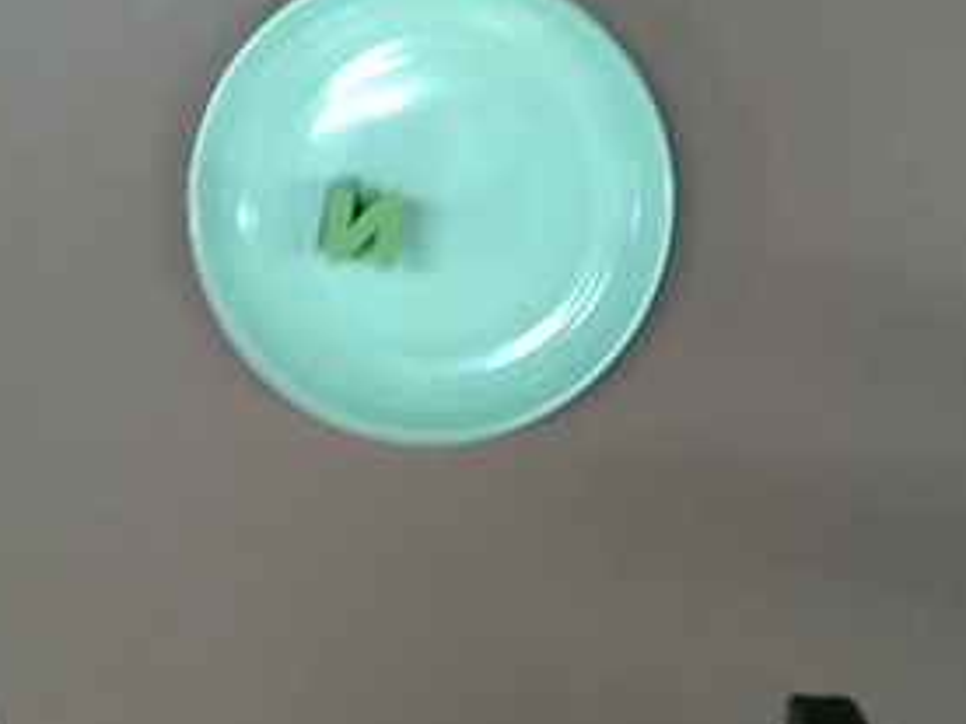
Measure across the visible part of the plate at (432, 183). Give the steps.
Physical span ≈ 20.0 cm
Edge pixels: (190, 201), (673, 201)
Span in the image = 673 − 190 = 483 px
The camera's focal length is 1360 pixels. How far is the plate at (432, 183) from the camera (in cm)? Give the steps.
Distance from the camera = focal length × physical span ÷ span in the image = 1360 × 20.0 ÷ 483 = 56.3 cm
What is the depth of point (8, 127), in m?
0.589
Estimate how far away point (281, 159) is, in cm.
58.1
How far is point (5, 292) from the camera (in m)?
0.596
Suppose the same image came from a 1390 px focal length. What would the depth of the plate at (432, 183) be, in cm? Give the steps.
Distance from the camera = focal length × physical span ÷ span in the image = 1390 × 20.0 ÷ 483 = 57.6 cm
